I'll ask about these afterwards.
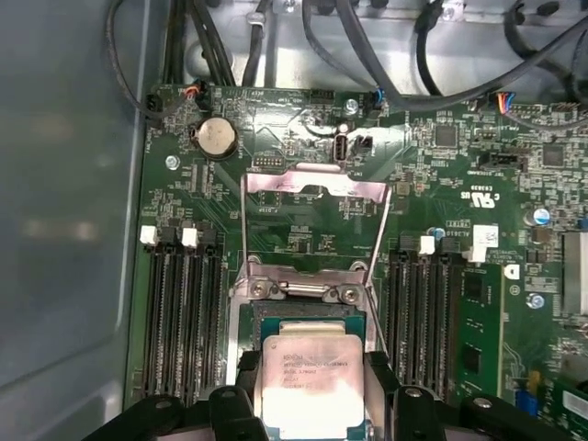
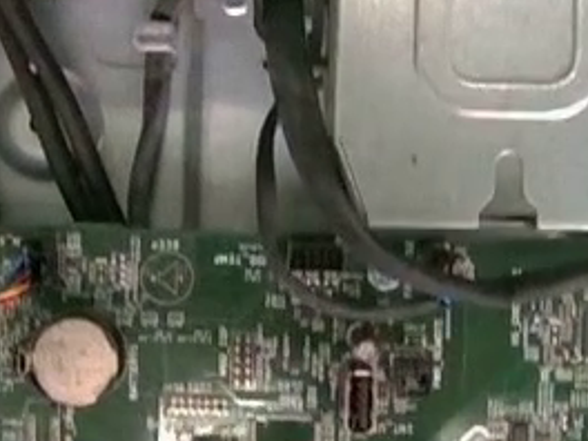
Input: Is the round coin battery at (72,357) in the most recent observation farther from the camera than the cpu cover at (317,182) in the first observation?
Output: yes
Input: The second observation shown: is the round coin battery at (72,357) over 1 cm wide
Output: yes
